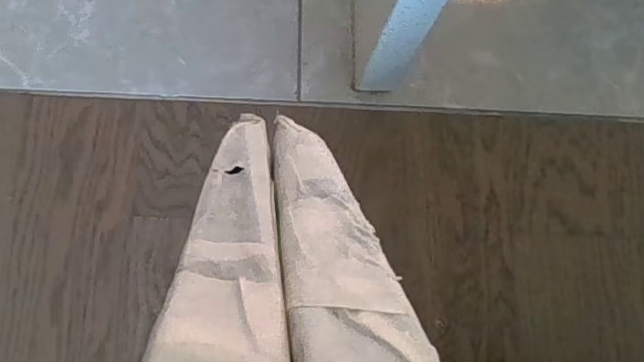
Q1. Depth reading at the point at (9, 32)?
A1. 71.8 cm

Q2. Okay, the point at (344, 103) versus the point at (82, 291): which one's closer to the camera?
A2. The point at (82, 291)

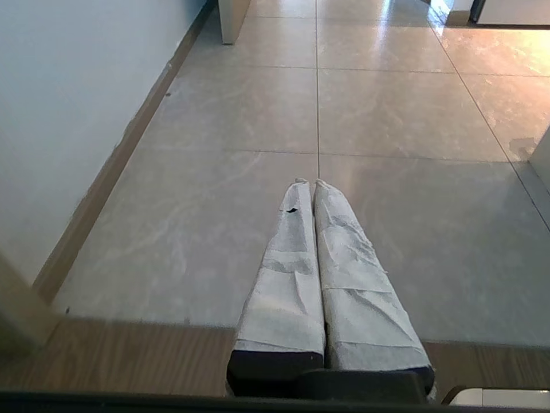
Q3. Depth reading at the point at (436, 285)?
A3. 89.3 cm

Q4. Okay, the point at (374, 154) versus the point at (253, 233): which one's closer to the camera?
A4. The point at (253, 233)

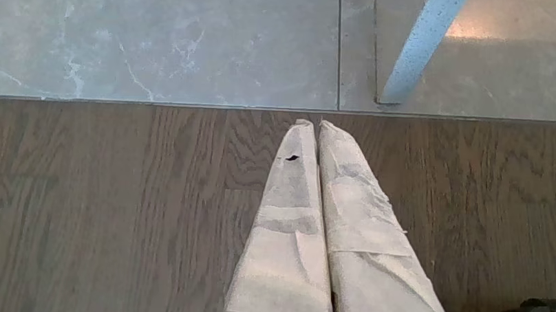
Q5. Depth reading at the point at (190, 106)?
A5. 74.9 cm

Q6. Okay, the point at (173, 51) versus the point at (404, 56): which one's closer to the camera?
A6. The point at (404, 56)

